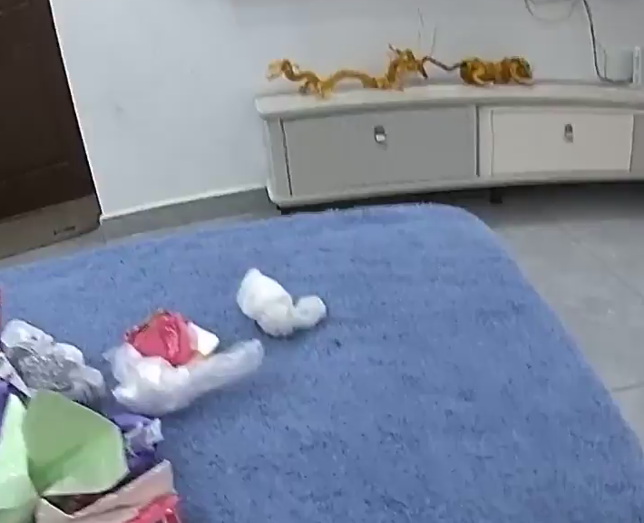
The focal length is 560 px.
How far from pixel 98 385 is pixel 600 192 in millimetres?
2031

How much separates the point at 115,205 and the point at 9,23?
1.100 meters

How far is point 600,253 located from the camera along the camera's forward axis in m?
1.447

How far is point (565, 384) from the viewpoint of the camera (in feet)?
0.838

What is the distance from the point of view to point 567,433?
22.5 cm

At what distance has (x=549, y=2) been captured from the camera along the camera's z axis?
1.706 metres

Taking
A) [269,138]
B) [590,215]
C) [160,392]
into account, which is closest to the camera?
[160,392]

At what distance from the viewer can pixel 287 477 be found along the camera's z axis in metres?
0.218

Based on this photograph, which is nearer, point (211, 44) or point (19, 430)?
point (19, 430)

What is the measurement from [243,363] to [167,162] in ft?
5.341

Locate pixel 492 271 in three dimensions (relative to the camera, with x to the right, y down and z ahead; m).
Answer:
(0.116, 0.004, 0.369)

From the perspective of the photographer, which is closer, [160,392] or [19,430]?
[19,430]

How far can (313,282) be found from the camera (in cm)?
37.6

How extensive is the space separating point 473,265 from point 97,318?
26.3 centimetres

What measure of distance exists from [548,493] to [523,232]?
4.930 feet

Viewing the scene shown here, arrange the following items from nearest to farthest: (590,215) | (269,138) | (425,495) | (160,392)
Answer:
(425,495) < (160,392) < (269,138) < (590,215)

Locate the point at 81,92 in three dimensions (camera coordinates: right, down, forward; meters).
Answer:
(-0.764, -0.590, 1.658)

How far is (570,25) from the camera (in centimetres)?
174.5

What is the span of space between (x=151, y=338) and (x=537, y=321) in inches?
8.70

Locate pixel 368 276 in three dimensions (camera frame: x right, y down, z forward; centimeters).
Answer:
(3.1, 0.9, 37.6)

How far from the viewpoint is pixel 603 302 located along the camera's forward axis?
121.1cm

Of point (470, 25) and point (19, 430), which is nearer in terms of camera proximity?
point (19, 430)

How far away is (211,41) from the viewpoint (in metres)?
1.642
